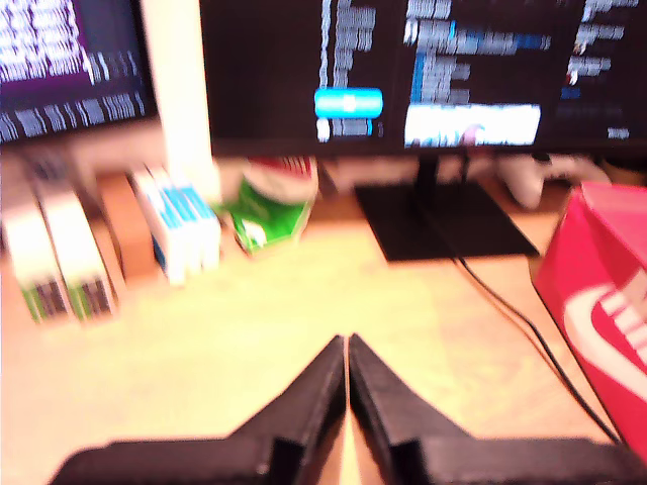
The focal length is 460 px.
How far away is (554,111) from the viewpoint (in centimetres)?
50.2

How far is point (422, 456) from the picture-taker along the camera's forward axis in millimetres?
55

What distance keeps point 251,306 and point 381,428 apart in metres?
0.397

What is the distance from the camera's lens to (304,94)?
43.3 centimetres

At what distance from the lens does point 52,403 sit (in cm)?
36.4

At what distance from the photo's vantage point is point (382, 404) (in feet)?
0.296

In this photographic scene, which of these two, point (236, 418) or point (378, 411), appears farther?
point (236, 418)

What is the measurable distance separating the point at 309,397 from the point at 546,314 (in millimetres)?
432

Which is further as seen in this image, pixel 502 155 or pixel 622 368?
pixel 502 155

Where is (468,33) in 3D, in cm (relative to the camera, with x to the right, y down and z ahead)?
(12.7, -20.7, 43.6)

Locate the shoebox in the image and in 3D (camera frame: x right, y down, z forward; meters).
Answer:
[607, 303], at (0.221, 0.042, 0.374)

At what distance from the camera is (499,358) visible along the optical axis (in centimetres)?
41.5

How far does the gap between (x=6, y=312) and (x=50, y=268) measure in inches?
3.45

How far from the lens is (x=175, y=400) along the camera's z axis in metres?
0.371

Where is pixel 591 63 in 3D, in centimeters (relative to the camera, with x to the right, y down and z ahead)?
(26.8, -19.8, 47.9)

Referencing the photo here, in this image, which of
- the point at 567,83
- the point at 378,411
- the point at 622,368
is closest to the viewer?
the point at 378,411

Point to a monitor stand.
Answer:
[435, 217]

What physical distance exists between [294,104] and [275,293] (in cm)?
19.3

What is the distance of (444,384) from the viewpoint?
39.0cm
